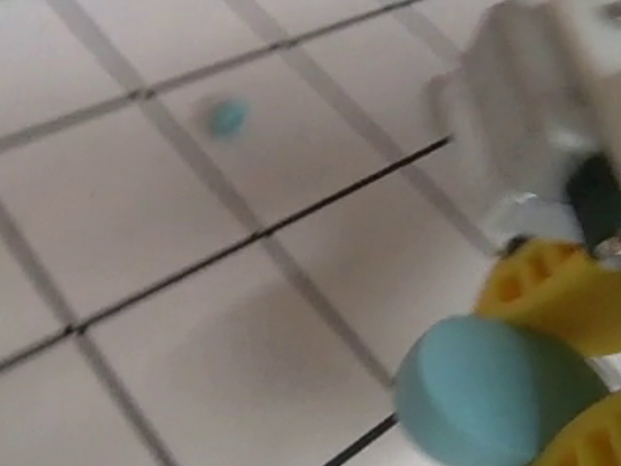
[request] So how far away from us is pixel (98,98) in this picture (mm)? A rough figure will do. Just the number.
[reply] 375
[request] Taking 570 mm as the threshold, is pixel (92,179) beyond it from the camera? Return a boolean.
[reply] False
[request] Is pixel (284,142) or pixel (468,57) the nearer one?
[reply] pixel (468,57)
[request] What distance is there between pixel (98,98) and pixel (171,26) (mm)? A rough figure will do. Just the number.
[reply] 75
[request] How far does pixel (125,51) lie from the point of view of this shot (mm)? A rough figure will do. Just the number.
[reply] 401
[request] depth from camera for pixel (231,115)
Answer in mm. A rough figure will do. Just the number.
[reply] 380
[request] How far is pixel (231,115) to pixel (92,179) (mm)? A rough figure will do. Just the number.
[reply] 79
